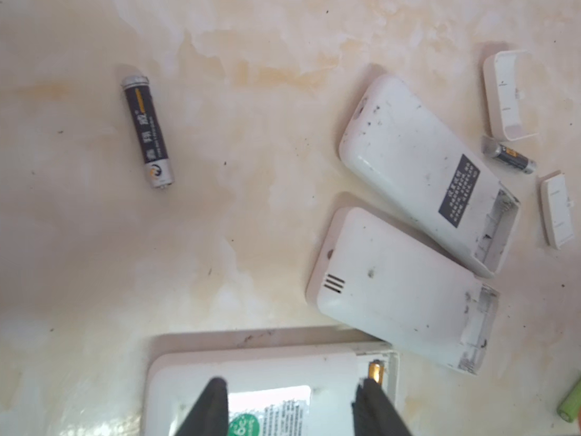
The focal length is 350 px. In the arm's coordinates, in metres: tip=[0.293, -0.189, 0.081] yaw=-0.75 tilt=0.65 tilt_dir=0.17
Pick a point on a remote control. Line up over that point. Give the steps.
Remote control: pixel (268, 369)
Going straight down, the gripper lands at: (217, 322)
Offset right in the picture: about 0.019 m
Offset up in the picture: about -0.018 m
Picture right, in the arm's axes = (cos(yaw), sin(yaw)) = (cos(-0.75), sin(-0.75)) = (0.732, -0.682)
Picture up, in the arm's axes = (-sin(yaw), cos(yaw)) = (0.682, 0.732)
Move = offset right * picture right + offset up * picture up = 0.019 * (0.732, -0.682) + (-0.018) * (0.682, 0.732) = (0.002, -0.026) m
Goal = tip + move = (0.293, -0.189) + (0.002, -0.026) = (0.295, -0.215) m
Distance to move = sqrt(0.002^2 + (-0.026)^2) = 0.026 m
Lined up before the move (within 0.02 m)? 0.026 >= 0.02, so no
